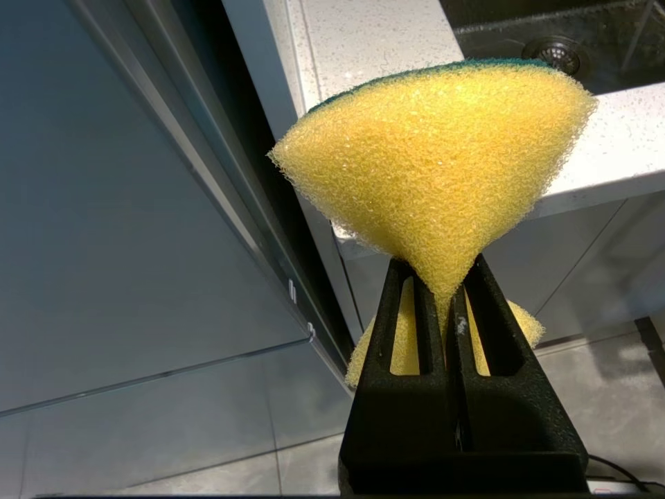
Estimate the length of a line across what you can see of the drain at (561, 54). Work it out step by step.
Actual size ≈ 10.8 cm
Opposite edges: (530, 42), (587, 64)
Size in the image = √((587 - 530)² + (64 - 42)²) = 61 px
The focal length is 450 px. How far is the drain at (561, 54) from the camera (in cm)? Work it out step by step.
Distance = focal length · actual size / size in the image = 450 · 10.8 / 61 = 79.7 cm
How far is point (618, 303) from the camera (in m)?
0.832
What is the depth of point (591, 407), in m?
1.059
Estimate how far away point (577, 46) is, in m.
0.795
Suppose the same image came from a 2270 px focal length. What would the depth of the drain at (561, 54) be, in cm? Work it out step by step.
Distance = focal length · actual size / size in the image = 2270 · 10.8 / 61 = 401.9 cm
